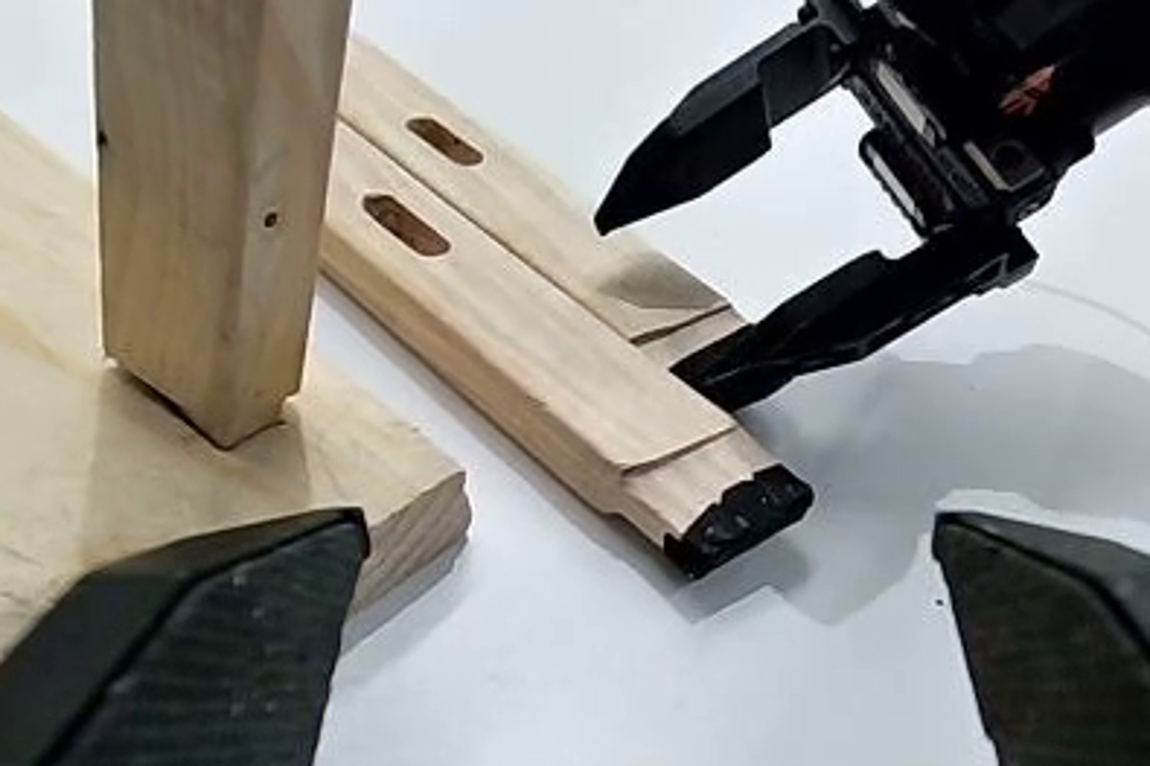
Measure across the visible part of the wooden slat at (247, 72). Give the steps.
True size ~ 3.5 cm
Edge pixels: (99, 53), (339, 84)
Apparent size = sqrt((339 - 99)**2 + (84 - 53)**2) = 242 px
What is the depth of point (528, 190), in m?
0.27
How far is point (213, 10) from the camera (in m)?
0.12
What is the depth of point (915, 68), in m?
0.20
